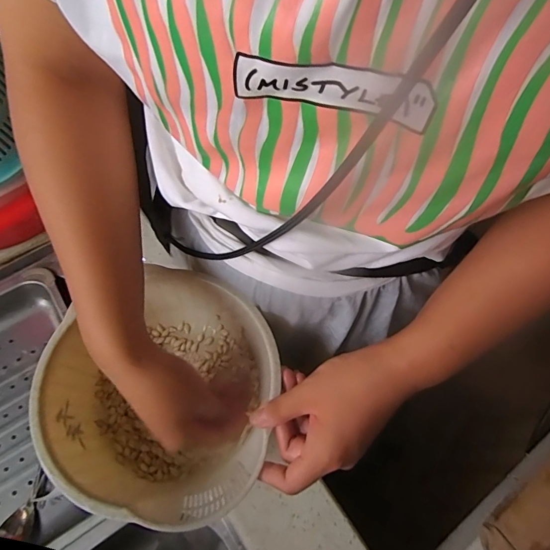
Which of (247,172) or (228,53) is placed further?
(247,172)

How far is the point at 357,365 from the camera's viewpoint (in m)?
0.296

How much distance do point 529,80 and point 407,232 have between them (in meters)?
0.102

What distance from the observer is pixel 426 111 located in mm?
164

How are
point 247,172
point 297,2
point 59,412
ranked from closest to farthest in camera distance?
1. point 297,2
2. point 247,172
3. point 59,412

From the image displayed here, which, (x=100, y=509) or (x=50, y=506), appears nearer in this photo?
(x=100, y=509)

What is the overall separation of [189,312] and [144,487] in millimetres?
180

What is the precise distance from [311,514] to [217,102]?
0.385m

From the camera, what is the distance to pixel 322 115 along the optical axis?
0.604 feet

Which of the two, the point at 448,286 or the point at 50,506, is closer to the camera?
the point at 448,286

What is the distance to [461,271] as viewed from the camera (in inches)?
12.04

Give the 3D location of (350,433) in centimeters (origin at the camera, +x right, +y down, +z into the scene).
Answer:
(5.5, 11.6, 28.0)

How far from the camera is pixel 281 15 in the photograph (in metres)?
0.148

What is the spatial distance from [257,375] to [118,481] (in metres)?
0.164

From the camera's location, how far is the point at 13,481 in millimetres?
454

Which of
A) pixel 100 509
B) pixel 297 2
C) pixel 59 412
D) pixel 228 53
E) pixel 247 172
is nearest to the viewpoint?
pixel 297 2

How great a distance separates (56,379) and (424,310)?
0.328 metres

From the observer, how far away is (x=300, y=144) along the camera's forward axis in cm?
20.5

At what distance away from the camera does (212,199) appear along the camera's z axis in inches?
10.58

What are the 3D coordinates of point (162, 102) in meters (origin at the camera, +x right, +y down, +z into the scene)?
(-0.063, -0.096, 0.214)

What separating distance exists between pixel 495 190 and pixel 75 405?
0.393 m

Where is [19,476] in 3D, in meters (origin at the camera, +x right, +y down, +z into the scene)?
(-0.304, 0.240, 0.456)

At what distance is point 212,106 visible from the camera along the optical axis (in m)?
0.195
